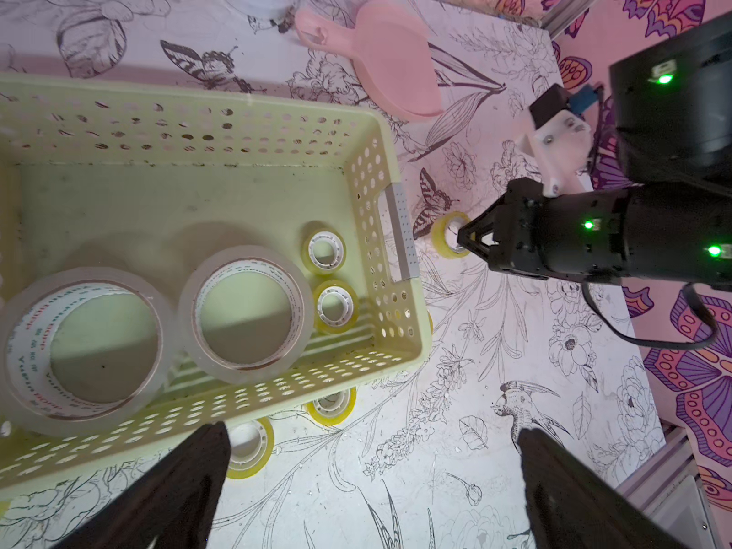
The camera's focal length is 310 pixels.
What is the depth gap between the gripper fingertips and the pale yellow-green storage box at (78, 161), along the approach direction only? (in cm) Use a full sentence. Looking down the gripper's axis, the fingertips are behind the pale yellow-green storage box at (78, 161) by 19.2 cm.
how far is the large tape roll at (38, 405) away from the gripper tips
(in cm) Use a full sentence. Right now, the large tape roll at (38, 405) is 22.1 cm from the gripper tips.
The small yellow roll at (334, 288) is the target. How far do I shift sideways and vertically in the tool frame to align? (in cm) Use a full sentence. The in-plane displacement from the gripper axis to the small yellow roll at (334, 288) amounts to 3.9 cm left and 6.4 cm down.
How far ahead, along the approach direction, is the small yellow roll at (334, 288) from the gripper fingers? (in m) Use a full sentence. The approach depth from the fingertips to the small yellow roll at (334, 288) is about 0.198 m.
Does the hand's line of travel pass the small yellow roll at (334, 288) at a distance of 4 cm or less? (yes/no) no
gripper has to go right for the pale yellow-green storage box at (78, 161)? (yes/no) no
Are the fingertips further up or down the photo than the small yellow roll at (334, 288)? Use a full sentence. In the photo, the fingertips appear further down.
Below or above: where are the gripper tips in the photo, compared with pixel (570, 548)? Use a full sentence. The gripper tips appear above pixel (570, 548) in the photo.
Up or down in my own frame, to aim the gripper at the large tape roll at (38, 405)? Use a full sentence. In the gripper frame, the vertical direction toward the large tape roll at (38, 405) is down.
